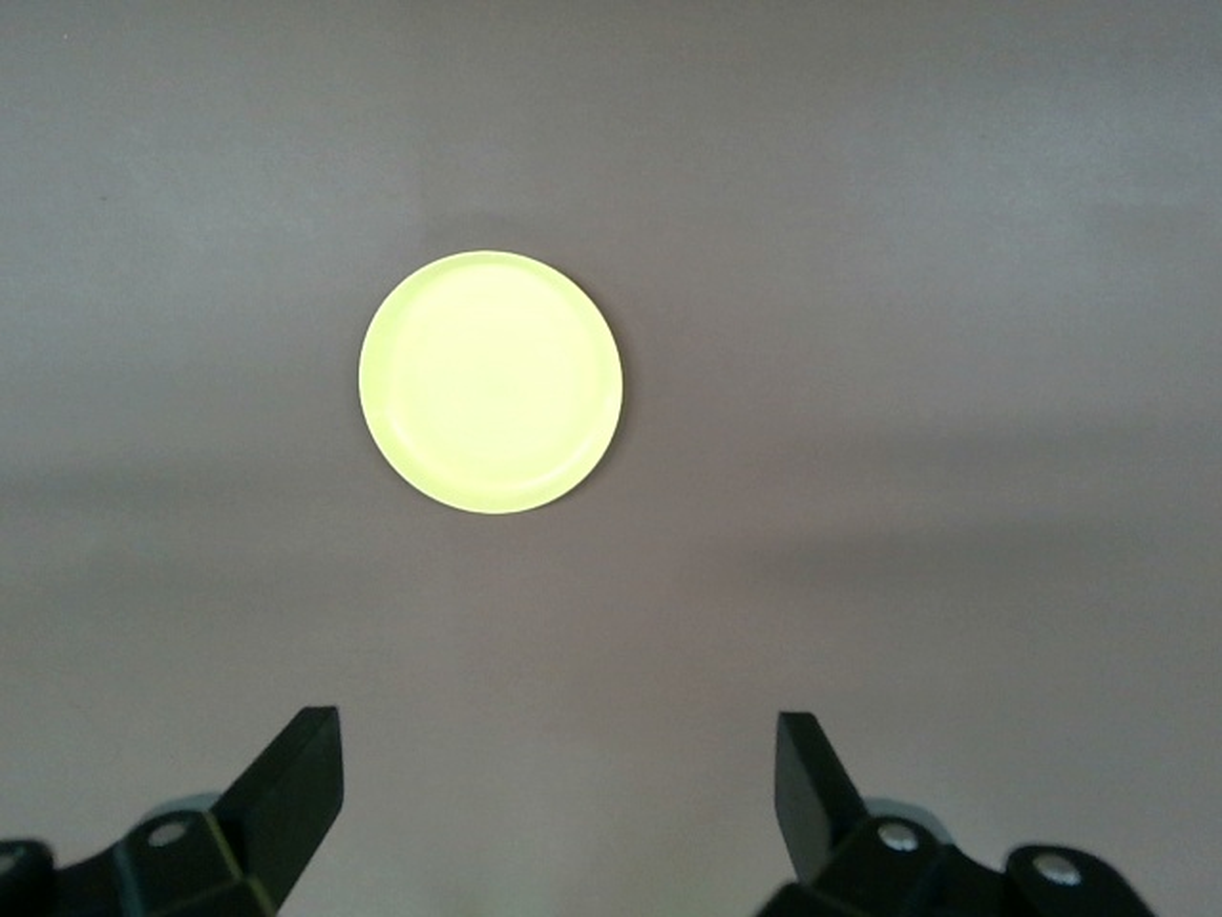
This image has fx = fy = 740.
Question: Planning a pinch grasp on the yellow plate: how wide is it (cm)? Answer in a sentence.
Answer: I'd say 18.4 cm.

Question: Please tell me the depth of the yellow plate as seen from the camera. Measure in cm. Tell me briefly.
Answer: About 52.4 cm from the camera.

